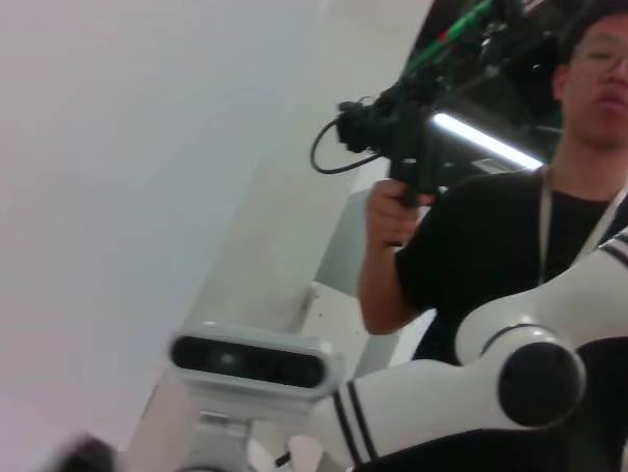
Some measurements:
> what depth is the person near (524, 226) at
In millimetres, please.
897 millimetres.
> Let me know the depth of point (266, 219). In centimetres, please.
147.8 centimetres from the camera.
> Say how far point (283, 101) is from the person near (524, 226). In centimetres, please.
Estimated: 40.9 centimetres.
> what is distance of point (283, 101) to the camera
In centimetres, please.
It's 69.6 centimetres away.
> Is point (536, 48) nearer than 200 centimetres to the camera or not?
yes
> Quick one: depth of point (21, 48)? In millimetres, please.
Roughly 629 millimetres.
